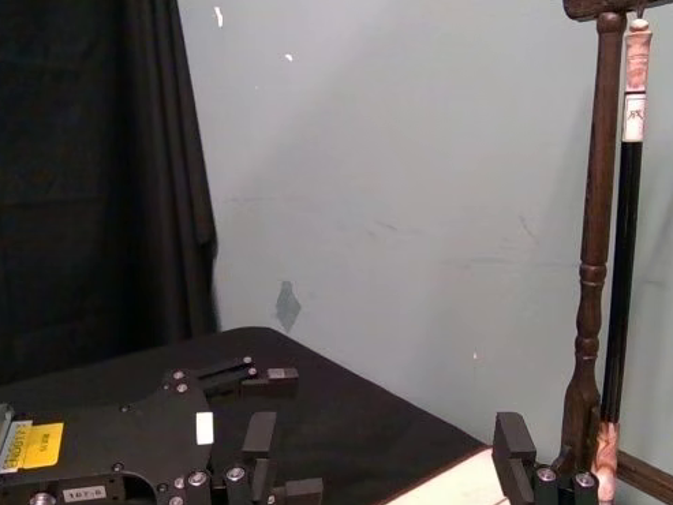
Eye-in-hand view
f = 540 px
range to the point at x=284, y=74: 68.6 cm
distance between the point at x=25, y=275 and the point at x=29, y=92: 26.4 cm
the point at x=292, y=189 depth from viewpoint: 71.6 cm
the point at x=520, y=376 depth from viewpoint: 45.1 cm
